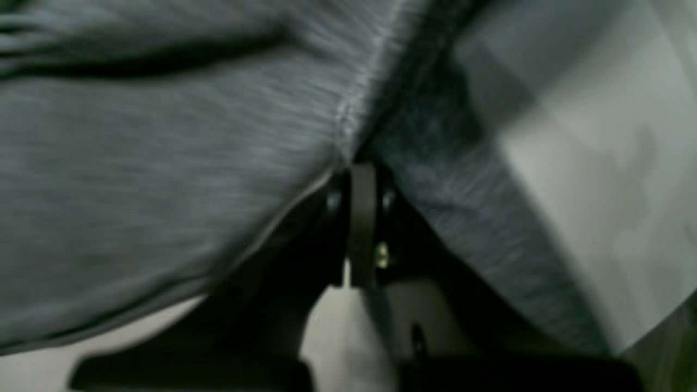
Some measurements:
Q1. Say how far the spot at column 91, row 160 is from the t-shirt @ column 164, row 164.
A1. 40 mm

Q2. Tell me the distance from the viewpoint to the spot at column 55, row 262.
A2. 154 mm

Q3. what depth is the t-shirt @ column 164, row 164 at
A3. 150 mm

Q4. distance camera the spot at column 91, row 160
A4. 152 mm

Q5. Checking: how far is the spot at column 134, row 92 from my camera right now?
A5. 150 mm

